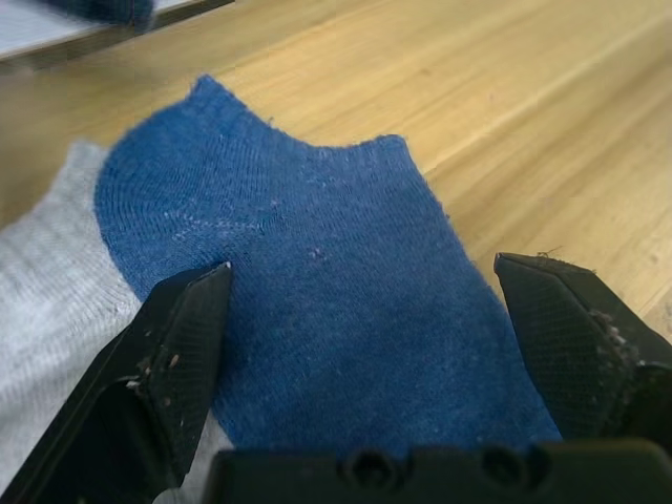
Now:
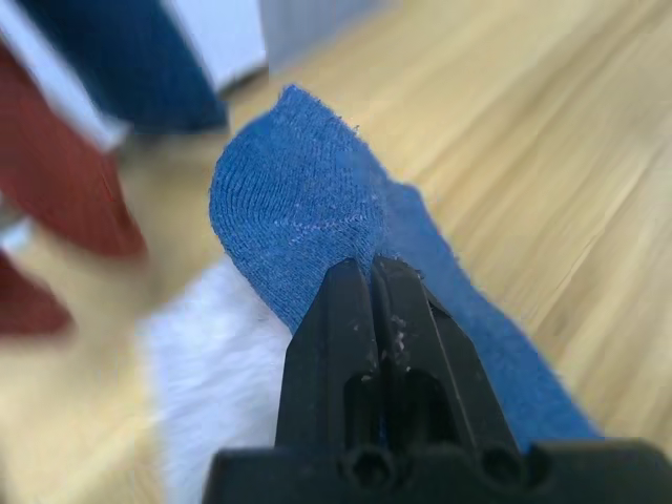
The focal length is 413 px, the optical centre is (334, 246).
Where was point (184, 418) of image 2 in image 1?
hidden
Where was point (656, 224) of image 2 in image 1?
out of view
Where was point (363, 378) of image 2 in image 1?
on the gripper
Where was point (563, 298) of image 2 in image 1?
hidden
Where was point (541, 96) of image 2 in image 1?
[647, 73]
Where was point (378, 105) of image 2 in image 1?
[450, 35]
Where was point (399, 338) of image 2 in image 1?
on the gripper
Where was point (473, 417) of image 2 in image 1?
on the gripper
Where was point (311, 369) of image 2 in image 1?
on the gripper
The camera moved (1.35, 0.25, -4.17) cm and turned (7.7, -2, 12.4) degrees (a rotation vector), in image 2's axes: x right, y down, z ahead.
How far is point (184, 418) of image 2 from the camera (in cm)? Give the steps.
In image 1: hidden, so can't triangulate
Depth ≈ 13.6 cm
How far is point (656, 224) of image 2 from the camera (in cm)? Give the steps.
In image 1: out of view, so can't triangulate
Depth ≈ 18.9 cm
